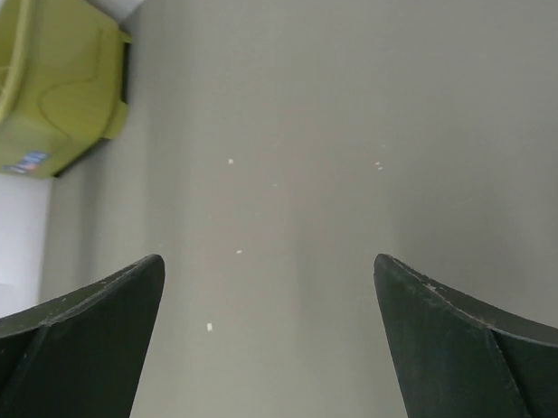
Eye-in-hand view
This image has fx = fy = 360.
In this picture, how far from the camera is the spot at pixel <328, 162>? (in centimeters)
31.9 cm

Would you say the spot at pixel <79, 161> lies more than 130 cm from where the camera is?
No

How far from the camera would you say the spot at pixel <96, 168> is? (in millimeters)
651 mm

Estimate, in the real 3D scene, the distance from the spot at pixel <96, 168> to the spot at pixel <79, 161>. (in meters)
0.096 m

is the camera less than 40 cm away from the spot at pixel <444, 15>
Yes

